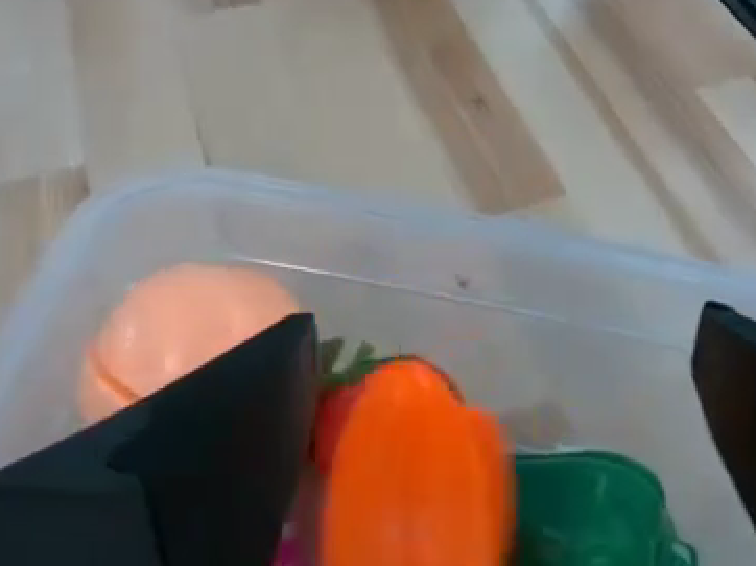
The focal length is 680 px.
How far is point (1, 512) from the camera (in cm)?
4.1
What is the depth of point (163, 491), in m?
0.06
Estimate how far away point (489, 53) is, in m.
0.32
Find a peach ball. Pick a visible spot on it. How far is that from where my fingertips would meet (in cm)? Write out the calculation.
Where the fingertips would meet: pixel (501, 341), depth ≈ 11.0 cm
Peach ball: pixel (172, 337), depth ≈ 14.1 cm
Ahead = object depth − fingertip depth = 14.1 − 11.0 = 3.1 cm
Right of the fingertips ≈ -6.6 cm
Down from the fingertips ≈ 0.5 cm
Total distance = √(ahead² + right² + down²) = √(3.1² + (-6.6)² + 0.5²) = 7.3 cm
